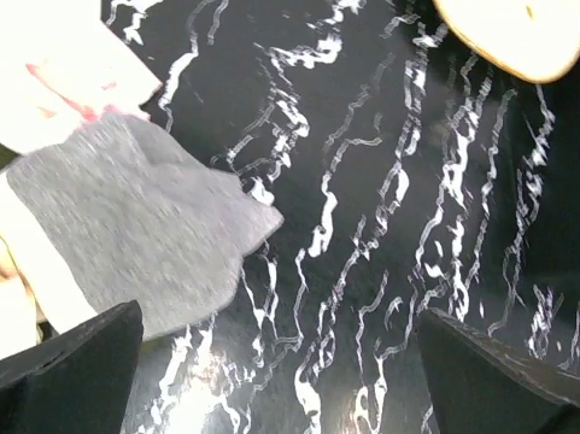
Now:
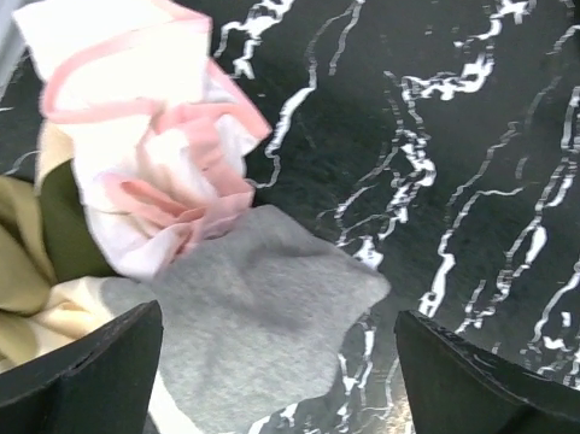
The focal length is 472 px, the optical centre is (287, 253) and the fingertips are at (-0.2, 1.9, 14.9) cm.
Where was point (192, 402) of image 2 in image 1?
[104, 293]
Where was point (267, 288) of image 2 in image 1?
[167, 180]
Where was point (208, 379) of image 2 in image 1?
[119, 262]
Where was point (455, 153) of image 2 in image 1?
[322, 110]
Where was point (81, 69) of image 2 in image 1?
out of view
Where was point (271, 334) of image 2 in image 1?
[175, 204]
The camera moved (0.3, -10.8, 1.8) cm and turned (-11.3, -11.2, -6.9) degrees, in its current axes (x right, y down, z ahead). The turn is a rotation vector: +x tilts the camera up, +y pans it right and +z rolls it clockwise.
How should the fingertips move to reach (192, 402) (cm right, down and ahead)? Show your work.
Same point in image 1: (104, 293)
Lens distortion: small
With the camera's turn undone = (104, 293) rotated by (11.3, 11.2, 6.9) degrees = (205, 184)
Shift in y = 184 - 402 = -218 px
Pixels from centre = 184 - 253 = -69 px
Depth = (focal length * move down - pixels from centre * move ahead) / shift = (472 * (-10.8) - (-69) * 1.8) / (-218) = (-5097.6 - (-124.2)) / (-218) = -4973.4 / (-218) = 22.8 cm
Right of the camera = (x - centre x) * depth / focal length = (192 - 287) * 22.8 / 472 = -4.6 cm
Down from the camera = (y - centre y) * depth / focal length = (402 - 253) * 22.8 / 472 = 7.2 cm
Offset = (right, down, depth) - fingertips = (-4.6, 7.2, 22.8) - (-0.2, 1.9, 14.9) = (-4.4, 5.3, 7.9) cm
Between the fingers? no
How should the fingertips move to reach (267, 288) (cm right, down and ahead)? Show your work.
Same point in image 1: (167, 180)
Lens distortion: small
With the camera's turn undone = (167, 180) rotated by (11.3, 11.2, 6.9) degrees = (273, 75)
Shift in y = 75 - 288 = -213 px
Pixels from centre = 75 - 253 = -178 px
Depth = (focal length * move down - pixels from centre * move ahead) / shift = (472 * (-10.8) - (-178) * 1.8) / (-213) = (-5097.6 - (-320.4)) / (-213) = -4777.2 / (-213) = 22.4 cm
Right of the camera = (x - centre x) * depth / focal length = (267 - 287) * 22.4 / 472 = -0.9 cm
Down from the camera = (y - centre y) * depth / focal length = (288 - 253) * 22.4 / 472 = 1.7 cm
Offset = (right, down, depth) - fingertips = (-0.9, 1.7, 22.4) - (-0.2, 1.9, 14.9) = (-0.7, -0.2, 7.5) cm
Between the fingers? no
